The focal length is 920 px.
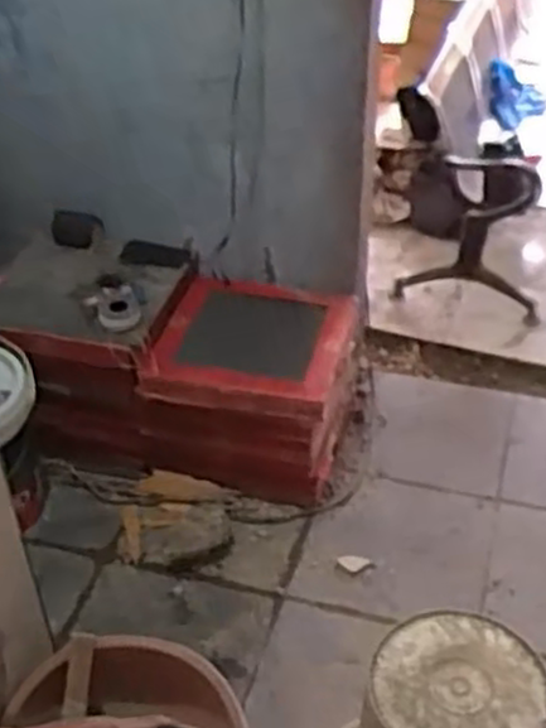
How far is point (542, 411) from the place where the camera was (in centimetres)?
229.0

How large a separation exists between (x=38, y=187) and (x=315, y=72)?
695mm

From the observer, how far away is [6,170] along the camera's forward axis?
2149 mm

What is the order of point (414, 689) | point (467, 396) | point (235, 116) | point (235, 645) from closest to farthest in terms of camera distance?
point (414, 689)
point (235, 645)
point (235, 116)
point (467, 396)

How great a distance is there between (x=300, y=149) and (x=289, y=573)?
906 millimetres

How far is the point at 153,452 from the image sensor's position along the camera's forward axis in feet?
6.75

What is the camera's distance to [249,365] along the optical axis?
6.318 feet

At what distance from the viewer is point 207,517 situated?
6.463 ft

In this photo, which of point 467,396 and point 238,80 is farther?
point 467,396

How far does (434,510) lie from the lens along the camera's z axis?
205.3 cm

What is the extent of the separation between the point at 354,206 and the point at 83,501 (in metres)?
0.89

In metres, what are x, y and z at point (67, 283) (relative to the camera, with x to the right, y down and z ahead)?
(-0.448, -0.174, 2.022)

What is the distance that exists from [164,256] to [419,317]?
101.9 centimetres

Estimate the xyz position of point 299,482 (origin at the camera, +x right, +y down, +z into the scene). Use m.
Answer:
(0.058, 0.258, 1.998)

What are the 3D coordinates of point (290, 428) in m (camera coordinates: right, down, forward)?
(0.037, 0.135, 1.918)

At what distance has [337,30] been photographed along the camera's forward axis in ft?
6.12

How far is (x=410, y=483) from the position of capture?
6.963 feet

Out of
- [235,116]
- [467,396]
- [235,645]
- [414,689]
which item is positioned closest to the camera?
[414,689]

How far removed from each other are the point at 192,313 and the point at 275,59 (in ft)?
1.82

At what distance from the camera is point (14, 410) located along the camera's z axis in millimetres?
1821

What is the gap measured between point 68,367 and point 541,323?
1518 mm

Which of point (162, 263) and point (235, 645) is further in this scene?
point (162, 263)

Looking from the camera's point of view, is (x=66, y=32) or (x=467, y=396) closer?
(x=66, y=32)
